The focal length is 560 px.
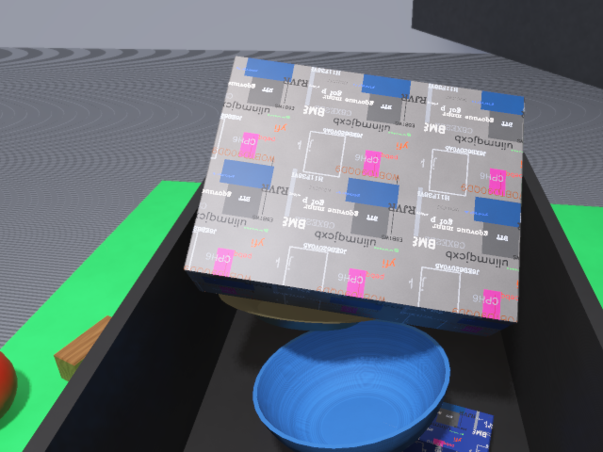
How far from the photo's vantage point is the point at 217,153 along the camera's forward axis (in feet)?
1.311

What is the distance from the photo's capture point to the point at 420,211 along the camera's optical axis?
38.5 cm

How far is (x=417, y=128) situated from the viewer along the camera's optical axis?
40.7cm

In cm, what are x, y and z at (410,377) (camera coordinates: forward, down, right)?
(44.0, 11.8, 8.5)

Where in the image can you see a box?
[364, 198]

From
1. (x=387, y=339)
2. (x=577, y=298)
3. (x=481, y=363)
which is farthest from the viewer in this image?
(x=481, y=363)

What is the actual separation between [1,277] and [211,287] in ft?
6.140

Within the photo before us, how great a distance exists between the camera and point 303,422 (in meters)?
0.431

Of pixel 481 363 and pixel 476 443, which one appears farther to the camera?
pixel 481 363

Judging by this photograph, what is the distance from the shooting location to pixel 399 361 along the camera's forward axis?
0.451m

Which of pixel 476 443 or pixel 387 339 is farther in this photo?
pixel 387 339

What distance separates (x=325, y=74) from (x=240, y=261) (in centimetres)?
15.7

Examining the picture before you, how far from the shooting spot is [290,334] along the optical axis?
22.89 inches

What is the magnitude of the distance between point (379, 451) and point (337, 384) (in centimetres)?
11.5

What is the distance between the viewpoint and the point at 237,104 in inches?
16.27

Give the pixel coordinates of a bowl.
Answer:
[353, 388]

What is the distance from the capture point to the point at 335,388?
0.460m

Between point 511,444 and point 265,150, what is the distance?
308mm

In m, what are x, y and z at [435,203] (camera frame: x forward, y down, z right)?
(0.387, -0.015, 0.092)
